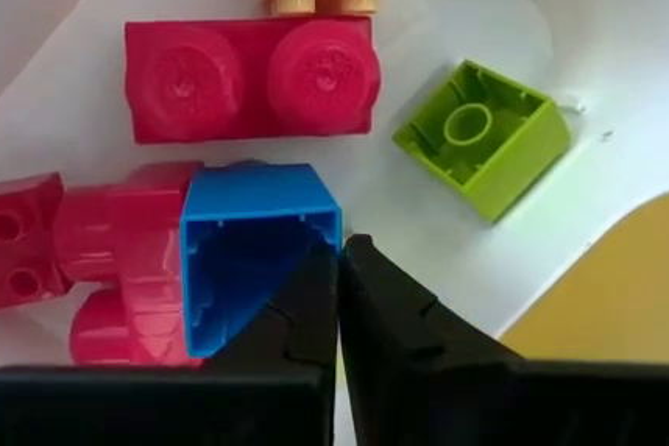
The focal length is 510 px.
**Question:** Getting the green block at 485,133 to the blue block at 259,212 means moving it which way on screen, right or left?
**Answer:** left

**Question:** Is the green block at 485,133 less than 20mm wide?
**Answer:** no

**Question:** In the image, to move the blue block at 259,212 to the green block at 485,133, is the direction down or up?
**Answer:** up

